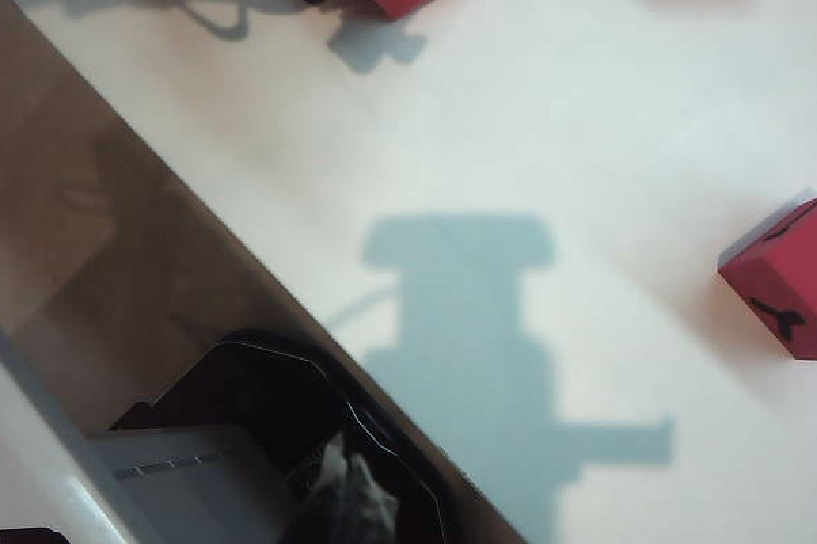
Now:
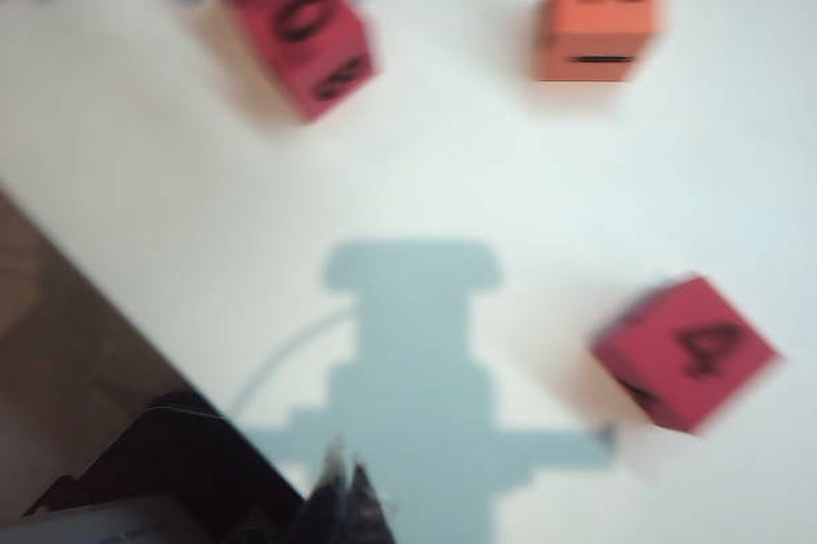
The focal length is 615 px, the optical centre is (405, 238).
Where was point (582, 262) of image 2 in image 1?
[714, 175]
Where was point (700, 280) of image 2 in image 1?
out of view
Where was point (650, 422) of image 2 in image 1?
[789, 353]
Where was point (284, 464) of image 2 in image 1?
[378, 380]
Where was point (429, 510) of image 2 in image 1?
[532, 435]
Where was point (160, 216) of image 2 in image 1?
[250, 120]
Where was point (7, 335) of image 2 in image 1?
[85, 268]
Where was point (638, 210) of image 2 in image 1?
[783, 118]
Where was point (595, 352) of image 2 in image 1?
[726, 273]
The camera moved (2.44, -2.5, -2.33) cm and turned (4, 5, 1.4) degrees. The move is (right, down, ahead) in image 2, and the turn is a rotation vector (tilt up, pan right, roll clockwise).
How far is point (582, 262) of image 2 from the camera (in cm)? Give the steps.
Match in image 1: (714, 175)
Lens distortion: small
With the camera's turn undone = (714, 175) rotated by (-4, -5, -1.4) degrees = (647, 213)
Shift in x = 647 − 582 = 65 px
Pixels from centre = 647 − 405 = 242 px
Depth = (focal length × move right − pixels from centre × move ahead) ÷ shift = (615 × 2.44 − 242 × (-2.33)) ÷ 65 = (1500.6 − (-563.86)) ÷ 65 = 2064.46 ÷ 65 = 31.8 cm
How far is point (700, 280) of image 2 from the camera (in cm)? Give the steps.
Match in image 1: out of view, so can't triangulate
Depth by eye ≈ 27.3 cm
